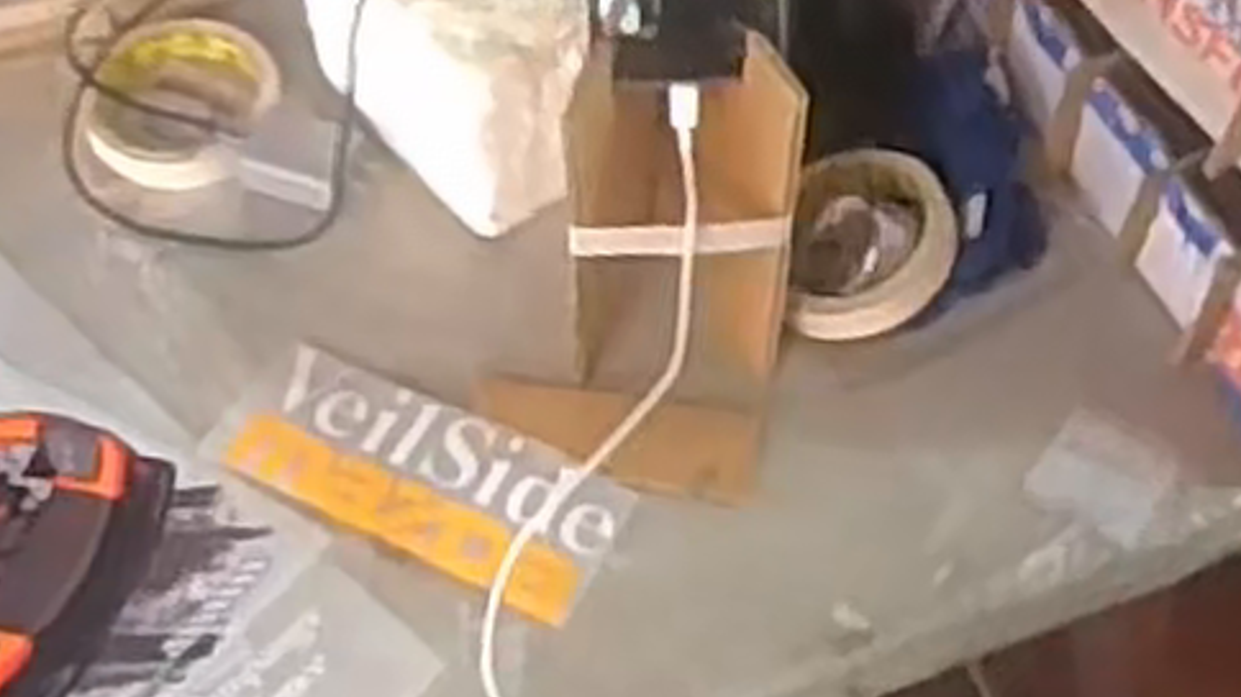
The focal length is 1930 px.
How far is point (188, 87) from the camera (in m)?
0.948
